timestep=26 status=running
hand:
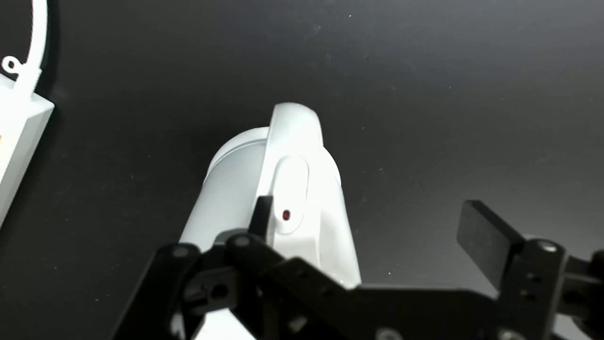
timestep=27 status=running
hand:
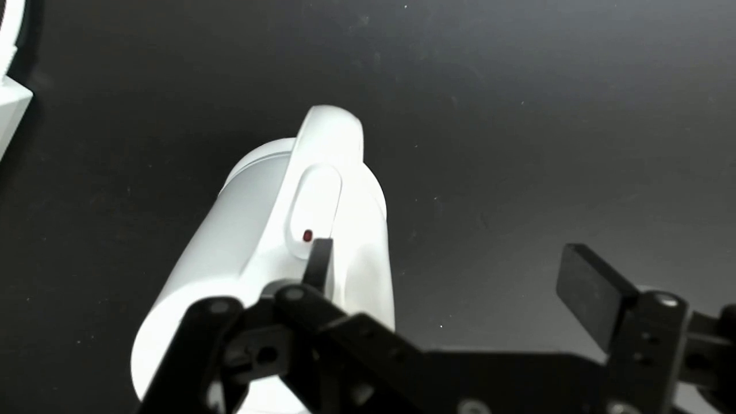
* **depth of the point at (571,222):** 37.6 cm.
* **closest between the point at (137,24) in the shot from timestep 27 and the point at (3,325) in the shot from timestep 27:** The point at (137,24) in the shot from timestep 27.
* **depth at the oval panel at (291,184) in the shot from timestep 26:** 16.4 cm.
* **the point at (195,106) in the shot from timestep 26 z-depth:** 31.9 cm.
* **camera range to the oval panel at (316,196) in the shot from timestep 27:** 17.8 cm.
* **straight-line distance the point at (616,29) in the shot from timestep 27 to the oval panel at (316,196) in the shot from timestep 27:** 26.8 cm.
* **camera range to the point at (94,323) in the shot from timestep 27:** 40.3 cm.
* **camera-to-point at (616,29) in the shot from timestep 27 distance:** 30.5 cm.
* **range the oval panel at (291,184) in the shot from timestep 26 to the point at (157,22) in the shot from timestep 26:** 21.2 cm.
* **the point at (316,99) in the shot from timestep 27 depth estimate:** 31.6 cm.
